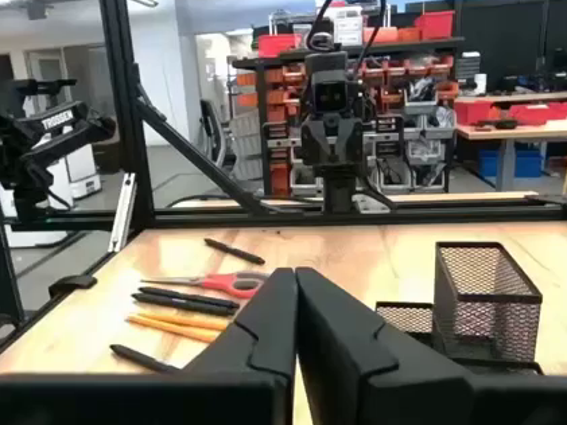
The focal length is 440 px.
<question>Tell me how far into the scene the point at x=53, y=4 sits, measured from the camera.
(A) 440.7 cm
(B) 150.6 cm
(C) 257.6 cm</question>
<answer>A</answer>
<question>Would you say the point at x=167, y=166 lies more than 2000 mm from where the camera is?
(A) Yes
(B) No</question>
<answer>A</answer>
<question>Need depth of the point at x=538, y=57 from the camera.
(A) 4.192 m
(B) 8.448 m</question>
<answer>A</answer>
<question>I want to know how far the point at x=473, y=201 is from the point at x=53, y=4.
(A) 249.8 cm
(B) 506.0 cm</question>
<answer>B</answer>
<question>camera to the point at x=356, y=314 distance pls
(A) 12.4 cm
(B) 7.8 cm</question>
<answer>B</answer>
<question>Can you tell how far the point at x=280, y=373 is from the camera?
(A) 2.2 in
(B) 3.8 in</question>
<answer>A</answer>
